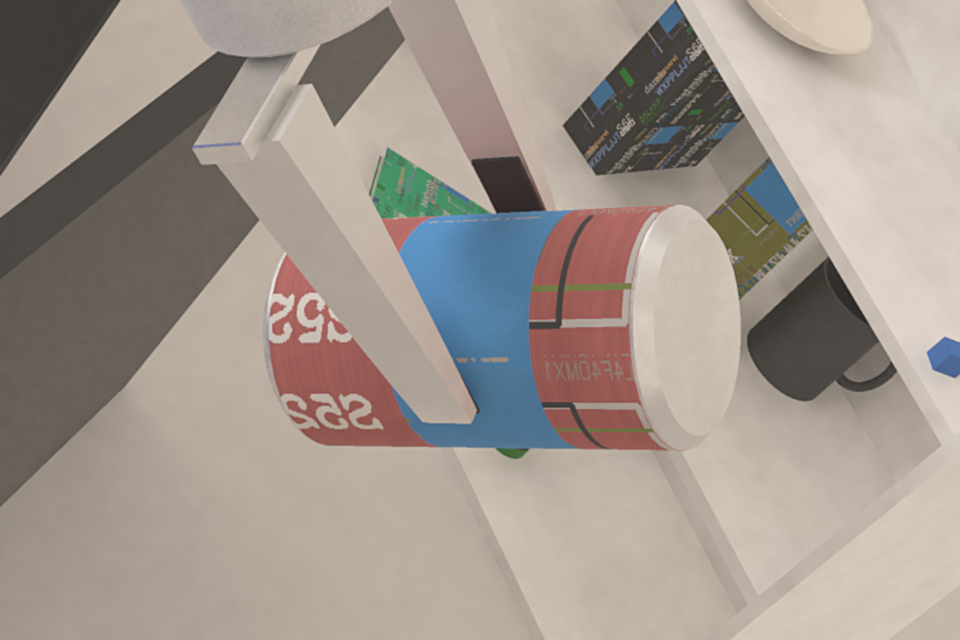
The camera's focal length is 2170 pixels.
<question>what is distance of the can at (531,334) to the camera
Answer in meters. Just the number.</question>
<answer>0.57</answer>
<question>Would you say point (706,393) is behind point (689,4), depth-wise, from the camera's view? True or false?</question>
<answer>false</answer>
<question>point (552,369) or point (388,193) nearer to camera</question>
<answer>point (552,369)</answer>
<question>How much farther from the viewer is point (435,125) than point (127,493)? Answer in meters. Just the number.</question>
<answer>0.60</answer>
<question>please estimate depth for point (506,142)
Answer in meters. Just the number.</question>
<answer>0.61</answer>
